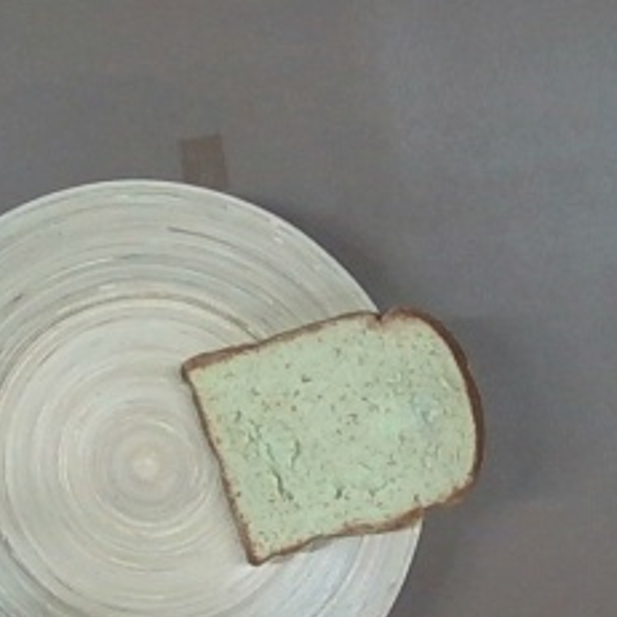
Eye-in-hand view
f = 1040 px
**The bread — how wide is it in reality?**
I'd say 5.5 inches.

**distance from camera to the plate?**
Its depth is about 22.7 inches.

